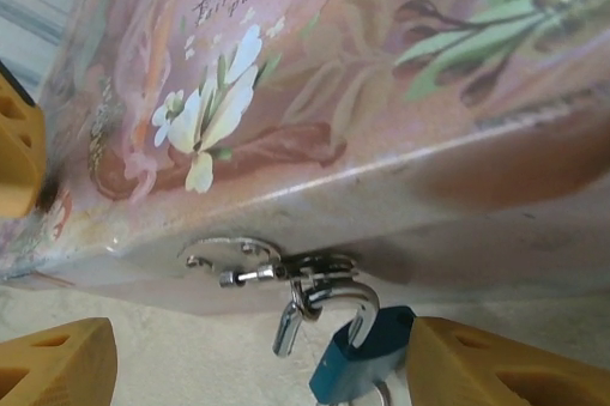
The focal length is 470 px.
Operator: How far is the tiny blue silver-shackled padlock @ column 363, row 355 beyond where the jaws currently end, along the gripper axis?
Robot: 1.2 cm
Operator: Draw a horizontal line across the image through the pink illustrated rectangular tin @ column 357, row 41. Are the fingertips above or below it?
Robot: below
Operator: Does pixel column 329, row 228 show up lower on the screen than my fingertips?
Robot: no
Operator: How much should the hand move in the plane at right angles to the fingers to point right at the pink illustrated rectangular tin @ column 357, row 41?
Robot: 1.3 cm right, 5.9 cm up
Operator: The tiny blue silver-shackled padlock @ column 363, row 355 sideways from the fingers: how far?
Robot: 2.4 cm right
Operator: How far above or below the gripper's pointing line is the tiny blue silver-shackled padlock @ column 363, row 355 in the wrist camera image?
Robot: 1.7 cm down
